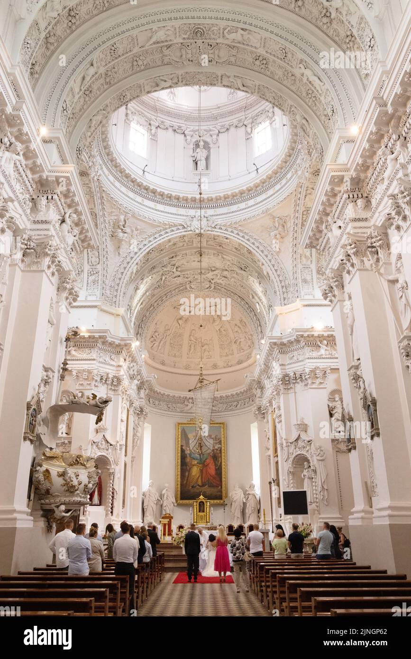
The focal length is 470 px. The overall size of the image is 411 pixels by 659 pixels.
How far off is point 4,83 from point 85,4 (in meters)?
4.28

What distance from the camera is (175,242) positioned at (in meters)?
21.4

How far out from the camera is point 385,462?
7.74 m

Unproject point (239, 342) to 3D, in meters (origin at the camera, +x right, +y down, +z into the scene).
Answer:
(2.17, 0.83, 29.95)

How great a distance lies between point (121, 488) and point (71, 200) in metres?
12.4

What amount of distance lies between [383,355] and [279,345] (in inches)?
419

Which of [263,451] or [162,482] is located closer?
[263,451]

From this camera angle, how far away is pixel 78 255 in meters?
12.1

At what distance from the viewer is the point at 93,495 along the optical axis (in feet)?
52.9

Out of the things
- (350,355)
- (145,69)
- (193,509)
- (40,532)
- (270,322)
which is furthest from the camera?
(193,509)

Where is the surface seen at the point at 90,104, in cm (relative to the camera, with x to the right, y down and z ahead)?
(-286, -562, 1177)

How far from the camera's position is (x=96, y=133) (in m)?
13.2

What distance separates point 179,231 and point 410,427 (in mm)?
15218

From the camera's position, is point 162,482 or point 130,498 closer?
point 130,498

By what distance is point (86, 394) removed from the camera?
17391 mm

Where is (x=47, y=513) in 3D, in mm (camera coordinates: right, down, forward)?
(-2870, 3349, 8586)

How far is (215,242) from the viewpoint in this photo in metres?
21.7

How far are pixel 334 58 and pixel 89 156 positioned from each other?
8332 millimetres

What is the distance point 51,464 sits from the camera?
8.61 m

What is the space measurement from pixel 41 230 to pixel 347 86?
7.17m

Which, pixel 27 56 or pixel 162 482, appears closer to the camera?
pixel 27 56

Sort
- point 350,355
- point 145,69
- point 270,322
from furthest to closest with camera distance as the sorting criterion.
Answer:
point 270,322, point 145,69, point 350,355

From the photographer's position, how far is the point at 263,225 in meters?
20.4
